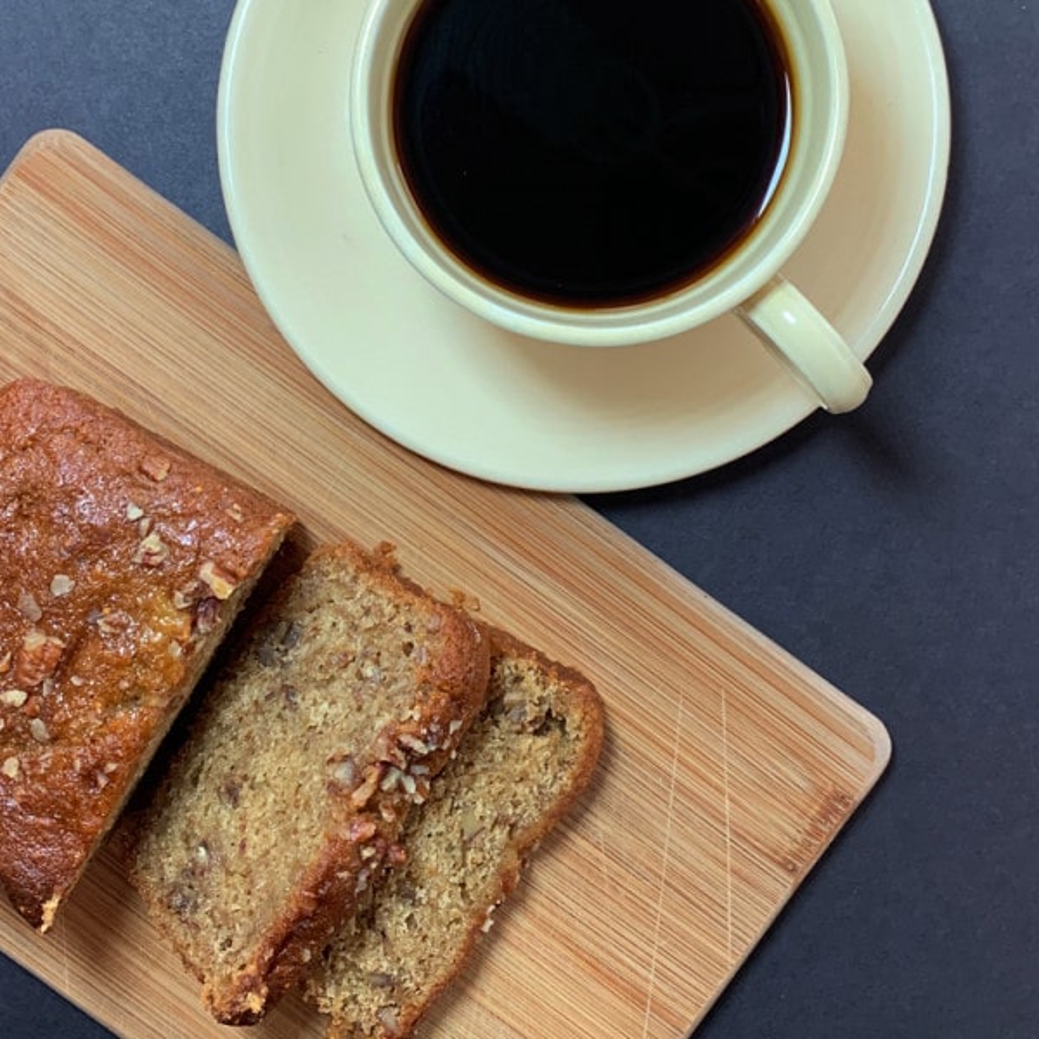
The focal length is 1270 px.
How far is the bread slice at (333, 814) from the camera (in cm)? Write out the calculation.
Edge pixels: (469, 612), (212, 1016)
True size ≈ 11.2 cm
Size in the image = √((469 - 212)² + (1016 - 612)²) = 479 px
Depth = focal length × true size / size in the image = 1270 × 11.2 / 479 = 29.7 cm
